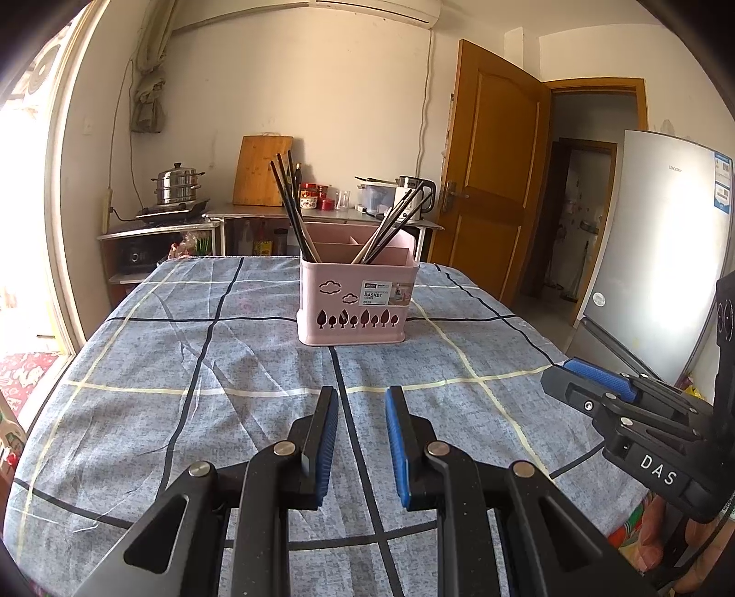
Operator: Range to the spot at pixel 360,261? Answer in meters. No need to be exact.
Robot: 0.34
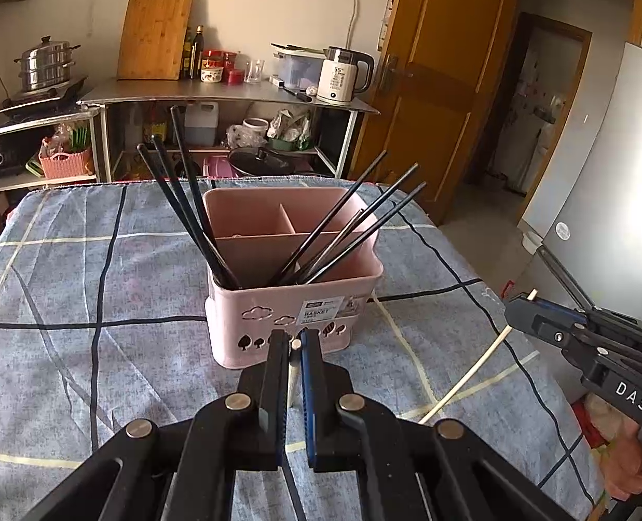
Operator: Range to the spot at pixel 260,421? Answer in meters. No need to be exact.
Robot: 0.08
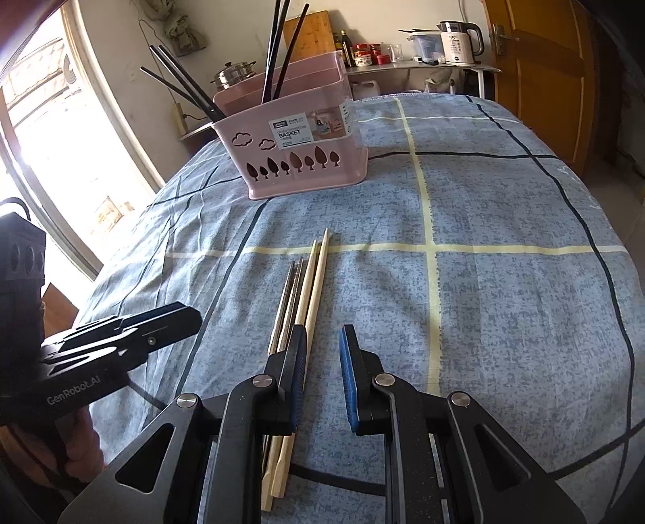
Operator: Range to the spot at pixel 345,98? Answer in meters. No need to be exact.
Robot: 0.19
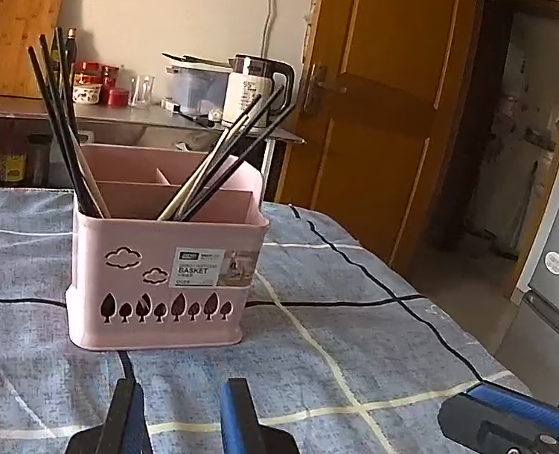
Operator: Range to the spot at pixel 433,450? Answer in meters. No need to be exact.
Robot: 0.31
